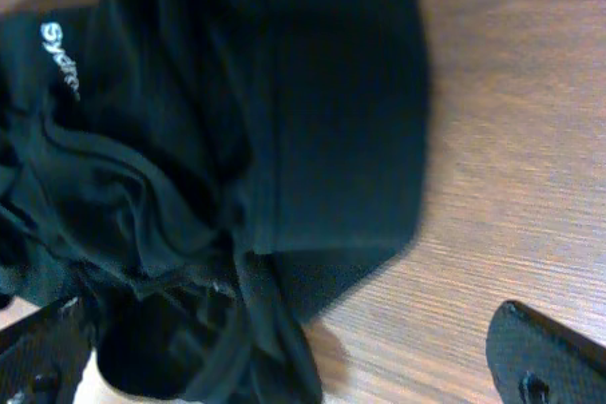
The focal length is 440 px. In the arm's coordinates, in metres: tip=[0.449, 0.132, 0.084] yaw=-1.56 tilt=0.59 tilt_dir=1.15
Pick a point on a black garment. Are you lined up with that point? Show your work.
Black garment: pixel (151, 154)
Going straight down, the gripper lands at: (404, 218)
Offset right in the image ≈ -0.104 m
Offset up in the image ≈ 0.019 m
Image right, in the arm's axes = (cos(yaw), sin(yaw)) = (cos(-1.56), sin(-1.56)) = (0.011, -1.000)
Image up, in the arm's axes = (-sin(yaw), cos(yaw)) = (1.000, 0.011)
Move = offset right × image right + offset up × image up = -0.104 × (0.011, -1.000) + 0.019 × (1.000, 0.011) = (0.018, 0.104) m
New position = tip + move = (0.449, 0.132) + (0.018, 0.104) = (0.467, 0.236) m
Distance to move = √(0.018² + 0.104²) = 0.106 m
Lined up (within 0.02 m)? 0.106 ≥ 0.02, so no
